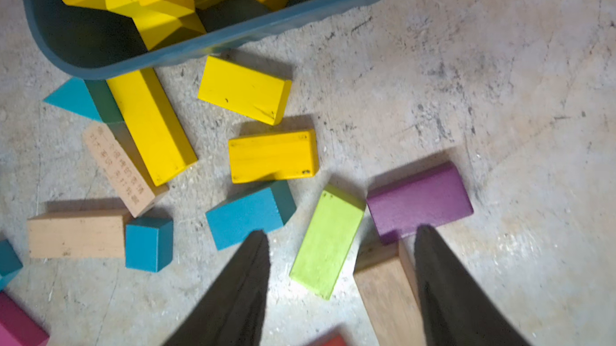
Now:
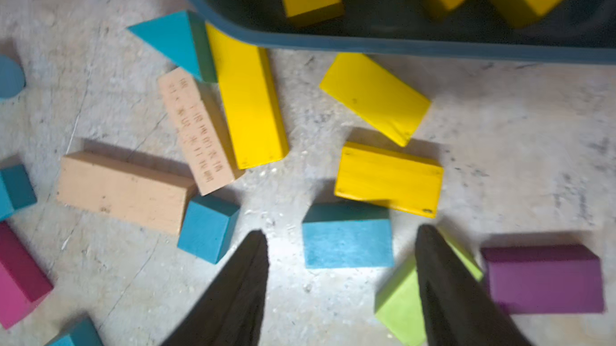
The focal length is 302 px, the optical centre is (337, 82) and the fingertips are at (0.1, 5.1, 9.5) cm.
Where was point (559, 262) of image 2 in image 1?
[423, 183]
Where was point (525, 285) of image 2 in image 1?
[401, 211]
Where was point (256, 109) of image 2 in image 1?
[157, 132]
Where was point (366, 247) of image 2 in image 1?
[259, 218]
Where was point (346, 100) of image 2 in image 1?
[220, 102]
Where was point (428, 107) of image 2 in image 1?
[291, 86]
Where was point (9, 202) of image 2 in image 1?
out of view
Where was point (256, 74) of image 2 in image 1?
[150, 104]
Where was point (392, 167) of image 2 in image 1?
[268, 144]
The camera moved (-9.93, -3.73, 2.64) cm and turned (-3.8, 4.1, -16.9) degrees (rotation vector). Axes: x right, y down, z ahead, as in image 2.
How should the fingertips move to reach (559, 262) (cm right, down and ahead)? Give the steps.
Same point in image 1: (423, 183)
Lens distortion: small
With the camera's turn undone = (423, 183) rotated by (3.8, -4.1, 16.9) degrees = (370, 177)
Parallax in x = 370 - 559 = -189 px
Pixels from centre = 370 - 337 = 33 px
Depth = (focal length * move right - pixels from centre * move ahead) / parallax = (302 * (-9.93) - 33 * 2.64) / (-189) = (-2998.86 - 87.12) / (-189) = -3085.98 / (-189) = 16.3 cm
Right of the camera ≈ 12.0 cm
Down from the camera ≈ 9.1 cm
Offset = (right, down, depth) - fingertips = (12.0, 9.1, 16.3) - (0.1, 5.1, 9.5) = (11.9, 4.0, 6.8) cm
Would the fingertips close on that exact spot? no
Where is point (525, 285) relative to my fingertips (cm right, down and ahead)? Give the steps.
Same point in image 1: (401, 211)
Lens distortion: small
With the camera's turn undone = (401, 211) rotated by (3.8, -4.1, 16.9) degrees = (342, 197)
Parallax in x = 342 - 525 = -183 px
Pixels from centre = 342 - 337 = 5 px
Depth = (focal length * move right - pixels from centre * move ahead) / parallax = (302 * (-9.93) - 5 * 2.64) / (-183) = (-2998.86 - 13.2) / (-183) = -3012.06 / (-183) = 16.5 cm
Right of the camera ≈ 10.3 cm
Down from the camera ≈ 10.4 cm
Offset = (right, down, depth) - fingertips = (10.3, 10.4, 16.5) - (0.1, 5.1, 9.5) = (10.2, 5.3, 7.0) cm
Would the fingertips close on that exact spot? no
